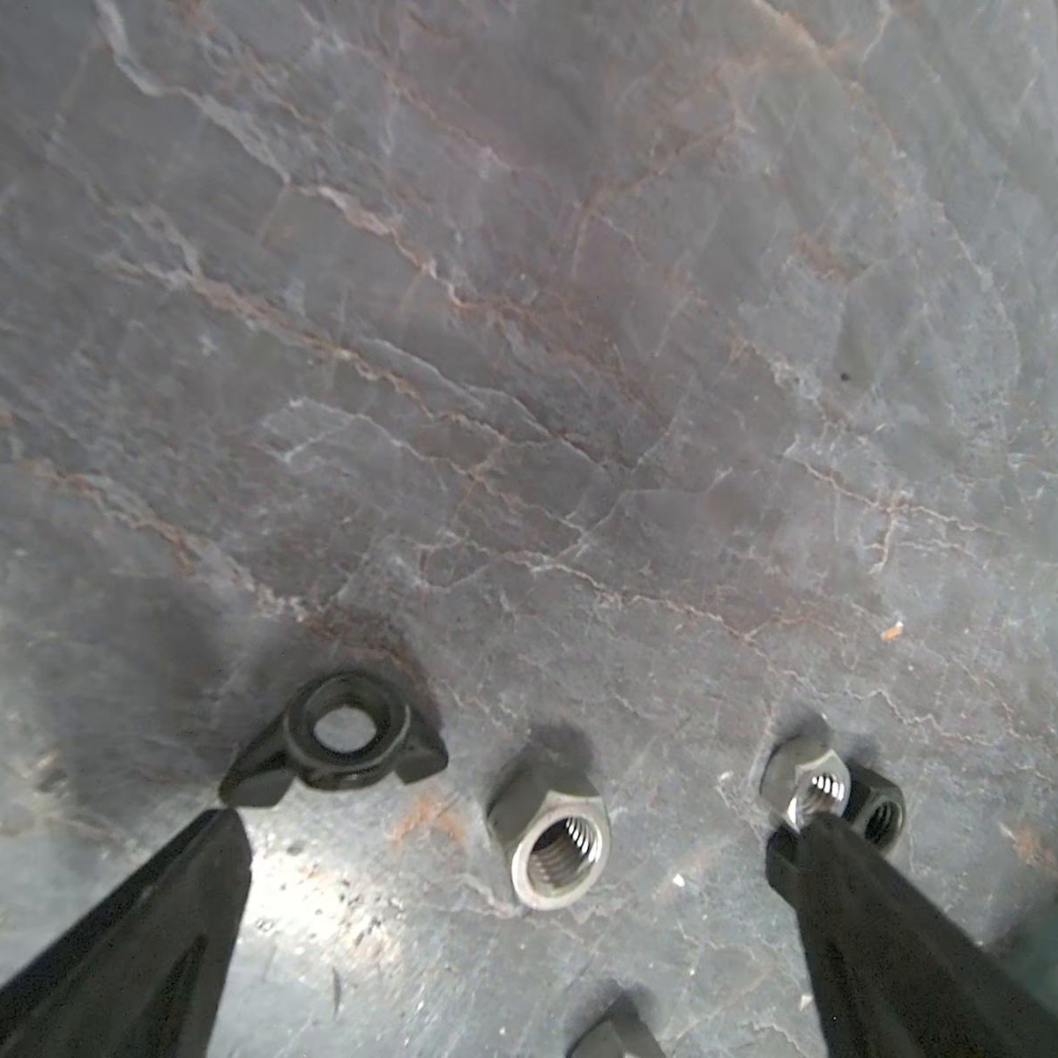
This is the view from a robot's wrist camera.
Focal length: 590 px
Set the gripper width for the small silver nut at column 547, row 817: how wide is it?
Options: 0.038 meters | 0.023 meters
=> 0.023 meters
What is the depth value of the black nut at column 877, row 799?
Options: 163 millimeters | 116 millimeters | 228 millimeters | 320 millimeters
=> 163 millimeters
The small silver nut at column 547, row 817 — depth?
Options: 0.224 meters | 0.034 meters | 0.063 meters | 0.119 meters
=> 0.119 meters
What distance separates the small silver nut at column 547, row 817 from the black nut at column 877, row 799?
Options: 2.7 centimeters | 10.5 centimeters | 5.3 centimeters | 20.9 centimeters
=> 10.5 centimeters
